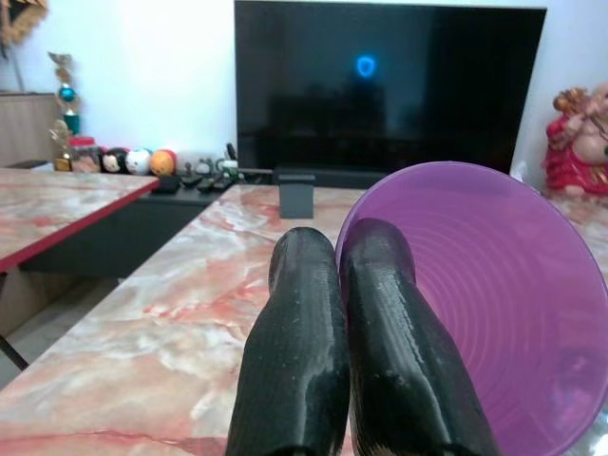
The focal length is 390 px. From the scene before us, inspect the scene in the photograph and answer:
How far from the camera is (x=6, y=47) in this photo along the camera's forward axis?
1650mm

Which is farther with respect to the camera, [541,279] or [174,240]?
[174,240]

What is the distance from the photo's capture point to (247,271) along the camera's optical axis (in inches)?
21.16

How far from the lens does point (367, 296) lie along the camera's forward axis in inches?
2.75

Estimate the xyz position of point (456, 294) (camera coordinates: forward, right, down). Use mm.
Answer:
(141, 55, 25)

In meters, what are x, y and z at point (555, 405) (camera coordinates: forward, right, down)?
(0.097, 0.064, 0.046)

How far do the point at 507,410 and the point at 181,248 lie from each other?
56.0 centimetres

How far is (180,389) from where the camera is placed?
32.8cm

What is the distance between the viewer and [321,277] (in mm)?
76

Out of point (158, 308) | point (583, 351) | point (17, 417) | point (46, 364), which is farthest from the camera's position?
point (158, 308)

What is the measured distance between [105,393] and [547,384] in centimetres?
33.8

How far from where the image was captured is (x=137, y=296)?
466mm

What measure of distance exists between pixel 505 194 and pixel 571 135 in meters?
1.579

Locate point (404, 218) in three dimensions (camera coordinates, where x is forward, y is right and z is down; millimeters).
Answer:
(128, 33, -3)

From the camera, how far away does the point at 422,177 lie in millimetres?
112

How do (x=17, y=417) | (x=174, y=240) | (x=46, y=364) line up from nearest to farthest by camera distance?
(x=17, y=417) → (x=46, y=364) → (x=174, y=240)

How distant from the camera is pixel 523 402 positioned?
0.106 meters

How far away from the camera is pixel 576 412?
90mm

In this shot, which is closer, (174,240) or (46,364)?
(46,364)

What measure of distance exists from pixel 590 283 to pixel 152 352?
1.214 feet

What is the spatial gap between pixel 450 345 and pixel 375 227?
0.129 ft

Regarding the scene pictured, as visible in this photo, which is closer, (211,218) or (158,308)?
(158,308)

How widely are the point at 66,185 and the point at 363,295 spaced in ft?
3.504
